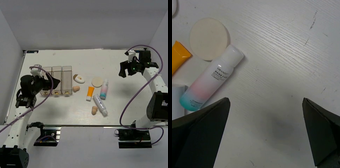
> In which direction and by how much should the end effector translate sideways to align with the puff at pixel (208,38)?
12.7 cm to the left
> Where does the pink tube at pixel (211,83) sit, left or right, with respect to the gripper?
Left
> If the hand keeps moving straight where it points, how far until the fingertips are level with the pink tube at pixel (211,83)?
8.9 cm
> Does the TCP fall short of the puff at pixel (208,38) after 30 cm along its heading? (Y/N)
N
